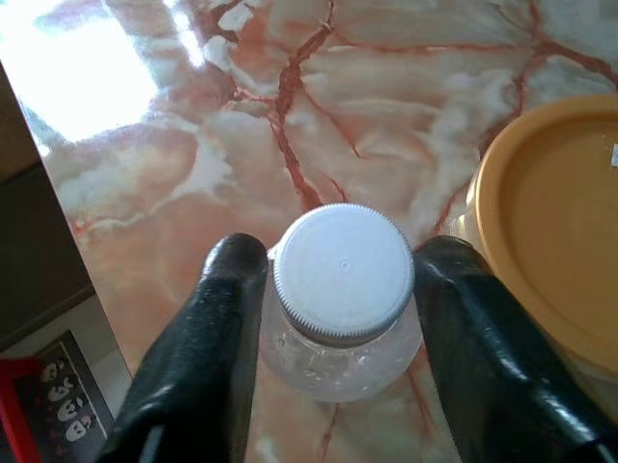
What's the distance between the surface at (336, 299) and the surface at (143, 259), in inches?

Close to 6.3in.

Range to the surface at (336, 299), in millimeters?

Around 90mm.

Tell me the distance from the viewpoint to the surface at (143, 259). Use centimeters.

That's 21.7cm.

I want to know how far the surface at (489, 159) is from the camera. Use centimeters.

It's 16.5cm away.

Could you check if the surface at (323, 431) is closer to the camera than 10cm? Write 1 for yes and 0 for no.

0

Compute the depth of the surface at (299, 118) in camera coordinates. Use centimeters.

Its depth is about 25.0cm.

